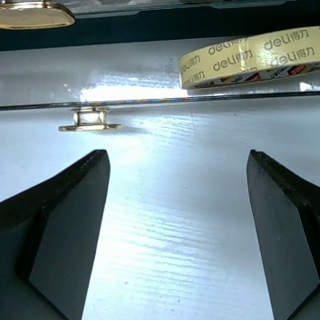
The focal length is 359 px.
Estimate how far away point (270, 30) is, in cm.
26.4
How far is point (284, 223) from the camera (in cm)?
9.4
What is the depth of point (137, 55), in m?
0.273
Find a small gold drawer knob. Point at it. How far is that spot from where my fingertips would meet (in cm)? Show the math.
Where the fingertips would meet: at (176, 158), depth ≈ 14.9 cm
Small gold drawer knob: at (91, 126), depth ≈ 24.2 cm
Forward = object depth - fingertip depth = 24.2 - 14.9 = 9.3 cm
Right of the fingertips ≈ -5.8 cm
Down from the fingertips ≈ -0.8 cm
Distance = sqrt(forward^2 + right^2 + down^2) = sqrt(9.3^2 + (-5.8)^2 + (-0.8)^2) = 11.0 cm
